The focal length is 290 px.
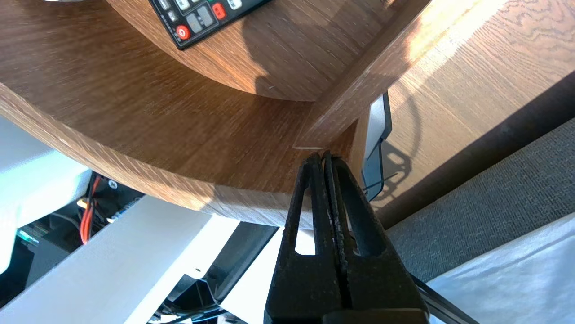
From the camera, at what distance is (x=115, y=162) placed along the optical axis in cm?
14.8

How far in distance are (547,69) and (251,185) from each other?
645 millimetres

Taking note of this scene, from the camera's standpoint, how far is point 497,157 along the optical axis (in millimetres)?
644

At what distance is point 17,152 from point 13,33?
0.242ft

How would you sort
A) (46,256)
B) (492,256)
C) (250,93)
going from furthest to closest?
(492,256) > (46,256) > (250,93)

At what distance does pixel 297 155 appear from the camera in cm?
15.6

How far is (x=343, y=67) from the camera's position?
0.19 meters

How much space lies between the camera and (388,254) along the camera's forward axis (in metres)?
0.08

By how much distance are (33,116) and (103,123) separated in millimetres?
30

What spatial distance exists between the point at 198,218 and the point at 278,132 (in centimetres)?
9.5

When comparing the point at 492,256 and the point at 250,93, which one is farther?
the point at 492,256

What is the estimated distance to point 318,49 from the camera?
184mm

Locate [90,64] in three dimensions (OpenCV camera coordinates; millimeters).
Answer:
(-121, -61, 173)

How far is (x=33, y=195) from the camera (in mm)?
193

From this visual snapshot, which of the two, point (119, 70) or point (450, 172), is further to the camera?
point (450, 172)

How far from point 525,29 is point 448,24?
1.822 feet

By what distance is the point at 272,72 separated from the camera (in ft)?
0.66

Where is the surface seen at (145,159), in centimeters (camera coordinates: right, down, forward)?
(-7.4, -0.2, 14.8)

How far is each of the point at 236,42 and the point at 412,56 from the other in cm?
12.4

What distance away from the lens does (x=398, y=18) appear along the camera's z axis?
0.14 m

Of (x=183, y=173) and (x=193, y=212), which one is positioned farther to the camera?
(x=193, y=212)

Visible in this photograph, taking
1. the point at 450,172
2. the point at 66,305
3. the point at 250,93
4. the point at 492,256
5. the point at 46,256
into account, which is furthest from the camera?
the point at 450,172

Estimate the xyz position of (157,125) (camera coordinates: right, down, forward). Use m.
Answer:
(-0.077, -0.023, 0.168)
